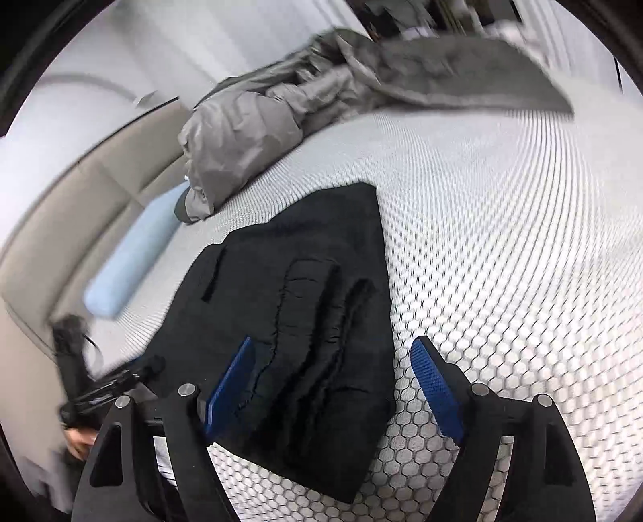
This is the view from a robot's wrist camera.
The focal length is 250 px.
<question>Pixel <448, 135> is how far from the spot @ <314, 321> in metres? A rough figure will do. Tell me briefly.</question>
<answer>~0.37 m</answer>
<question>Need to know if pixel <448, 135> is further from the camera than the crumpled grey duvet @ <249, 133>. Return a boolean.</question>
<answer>False</answer>
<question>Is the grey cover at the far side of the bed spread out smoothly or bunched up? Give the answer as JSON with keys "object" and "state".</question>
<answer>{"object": "grey cover", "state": "bunched up"}</answer>
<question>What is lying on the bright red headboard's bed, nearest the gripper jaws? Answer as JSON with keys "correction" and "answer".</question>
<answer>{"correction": "The headboard is beige, not bright red.", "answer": "a piece of black fabric"}</answer>
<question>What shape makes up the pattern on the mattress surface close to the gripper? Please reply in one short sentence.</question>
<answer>The pattern is made of small hexagons, like a honeycomb.</answer>
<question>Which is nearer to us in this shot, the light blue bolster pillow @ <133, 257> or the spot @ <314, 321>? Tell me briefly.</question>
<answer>It's the spot @ <314, 321>.</answer>
